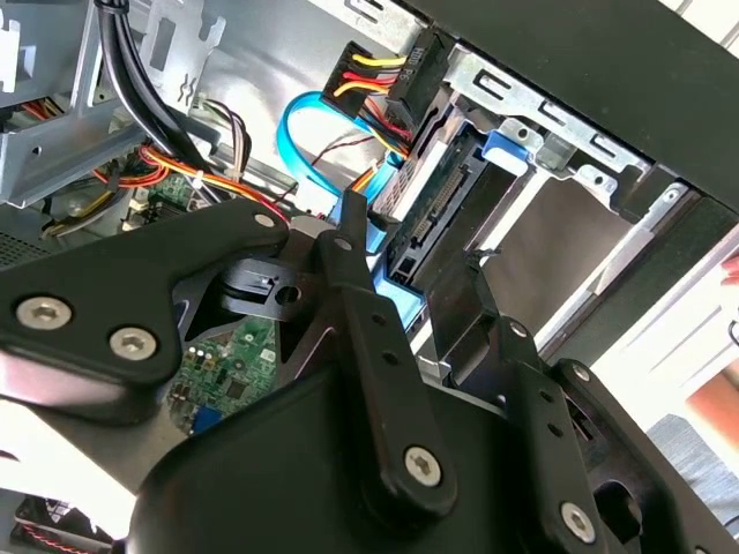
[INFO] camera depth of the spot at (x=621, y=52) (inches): 5
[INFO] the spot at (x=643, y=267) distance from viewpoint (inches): 7
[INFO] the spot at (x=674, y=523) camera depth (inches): 3
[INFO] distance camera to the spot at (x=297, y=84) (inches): 12
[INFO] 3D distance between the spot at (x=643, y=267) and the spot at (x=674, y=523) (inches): 4
